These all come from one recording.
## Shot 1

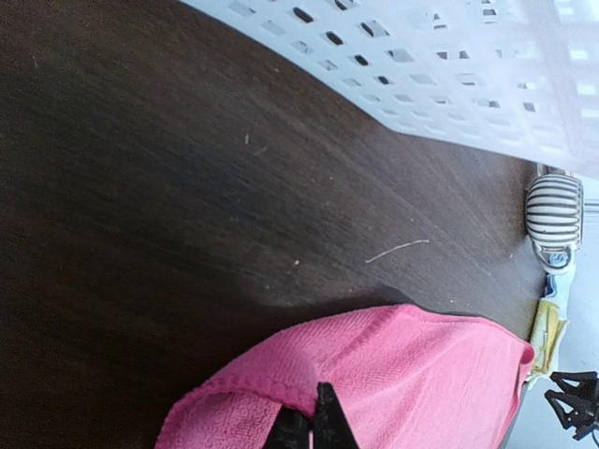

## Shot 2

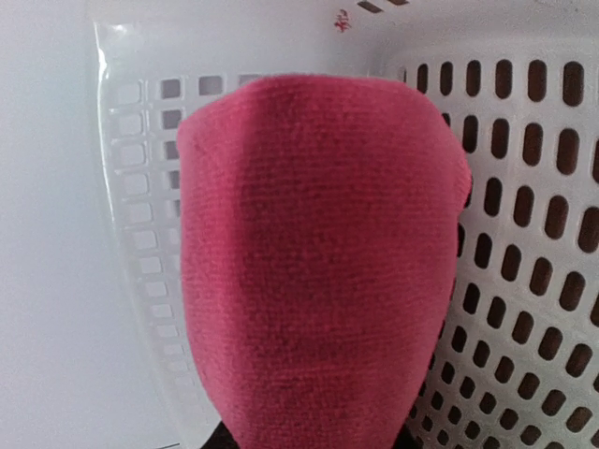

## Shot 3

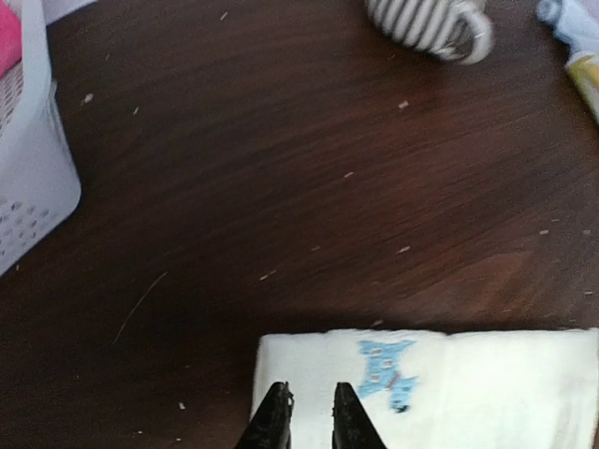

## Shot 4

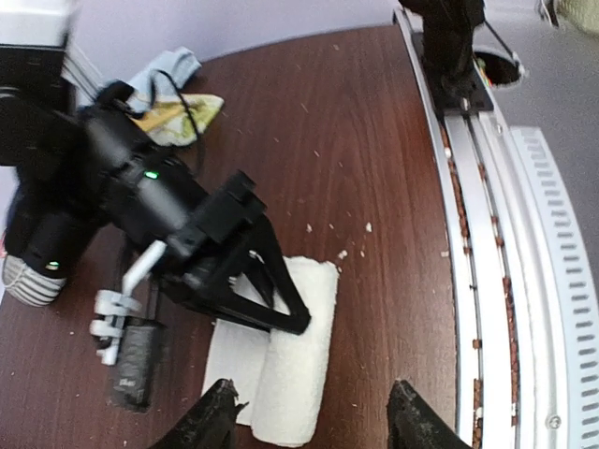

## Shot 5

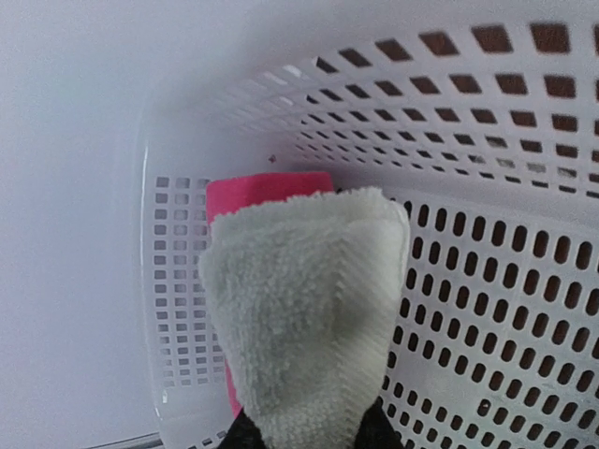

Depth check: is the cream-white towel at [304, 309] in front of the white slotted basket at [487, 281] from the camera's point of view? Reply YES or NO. YES
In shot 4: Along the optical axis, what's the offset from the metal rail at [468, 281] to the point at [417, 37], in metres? 0.163 m
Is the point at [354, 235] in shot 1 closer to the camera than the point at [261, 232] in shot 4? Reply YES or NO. YES
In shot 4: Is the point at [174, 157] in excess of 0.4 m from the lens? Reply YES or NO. NO
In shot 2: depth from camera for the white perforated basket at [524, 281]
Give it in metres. 0.067 m
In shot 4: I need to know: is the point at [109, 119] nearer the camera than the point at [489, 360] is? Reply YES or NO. YES
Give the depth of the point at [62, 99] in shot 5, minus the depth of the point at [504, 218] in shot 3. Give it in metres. -0.060 m
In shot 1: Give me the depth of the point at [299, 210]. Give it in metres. 0.109 m
